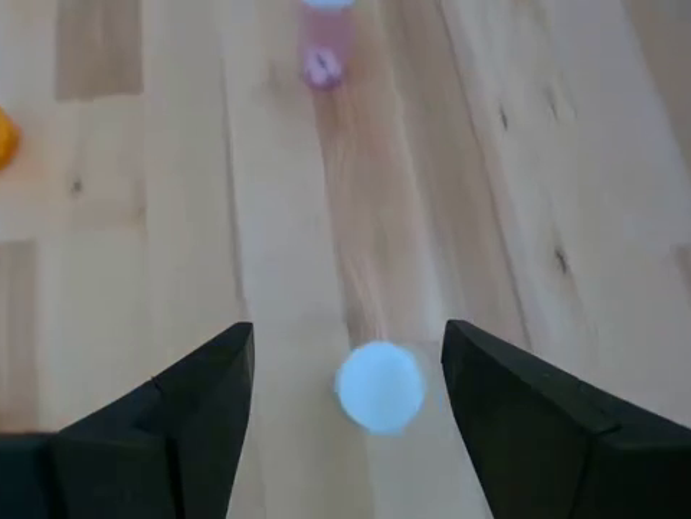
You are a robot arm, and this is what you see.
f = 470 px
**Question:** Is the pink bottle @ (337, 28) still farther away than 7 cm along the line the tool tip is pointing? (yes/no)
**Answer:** yes

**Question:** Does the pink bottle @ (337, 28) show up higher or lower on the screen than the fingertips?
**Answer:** higher

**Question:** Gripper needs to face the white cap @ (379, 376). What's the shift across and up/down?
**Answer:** right: 1.1 cm, down: 2.7 cm

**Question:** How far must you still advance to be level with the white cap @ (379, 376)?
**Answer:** 2.5 cm

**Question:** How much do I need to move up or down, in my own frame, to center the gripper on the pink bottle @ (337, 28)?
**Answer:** up: 8.0 cm

